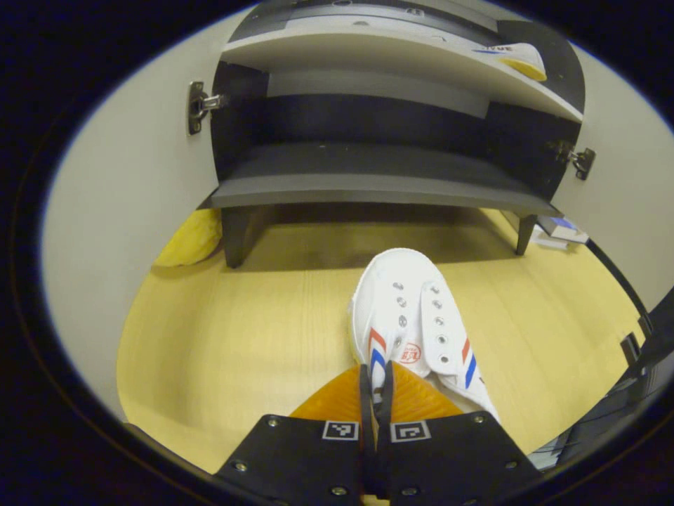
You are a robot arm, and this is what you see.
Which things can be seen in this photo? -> In view are an open cabinet with a shelf and hinged doors, white shoes, a gripper with orange fingers, a yellow object by the cabinet leg, and a wood-toned floor.
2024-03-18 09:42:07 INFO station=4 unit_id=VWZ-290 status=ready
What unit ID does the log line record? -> The log line records the unit ID VWZ-290.
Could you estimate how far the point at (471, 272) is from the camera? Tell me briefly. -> Close to 284 mm.
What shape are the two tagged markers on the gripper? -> The markers on the gripper are square.
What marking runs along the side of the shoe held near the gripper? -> The shoe has red and blue stripes on its side.
